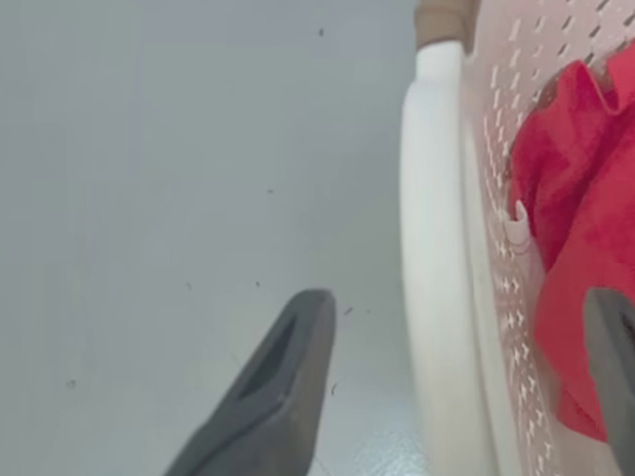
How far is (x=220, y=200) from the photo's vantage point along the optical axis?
29.9 centimetres

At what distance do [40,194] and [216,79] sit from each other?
3.82 inches

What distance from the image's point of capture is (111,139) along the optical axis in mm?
316

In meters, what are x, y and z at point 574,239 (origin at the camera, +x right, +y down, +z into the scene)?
(0.081, 0.001, 0.190)

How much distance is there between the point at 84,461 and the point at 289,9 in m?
0.221

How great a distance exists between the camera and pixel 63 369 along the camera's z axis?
0.315 meters

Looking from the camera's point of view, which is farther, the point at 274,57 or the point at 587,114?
the point at 274,57

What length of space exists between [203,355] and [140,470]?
5.6 cm

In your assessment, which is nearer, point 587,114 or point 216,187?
point 587,114

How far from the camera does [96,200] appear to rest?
316mm

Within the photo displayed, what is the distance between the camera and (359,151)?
0.927 ft

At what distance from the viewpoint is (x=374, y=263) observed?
276 mm

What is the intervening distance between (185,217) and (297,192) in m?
0.052

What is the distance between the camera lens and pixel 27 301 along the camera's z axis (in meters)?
0.322

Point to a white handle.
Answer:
[436, 284]

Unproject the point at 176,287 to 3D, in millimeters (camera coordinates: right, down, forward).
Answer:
(-61, 21, 302)

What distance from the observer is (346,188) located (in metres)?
0.283
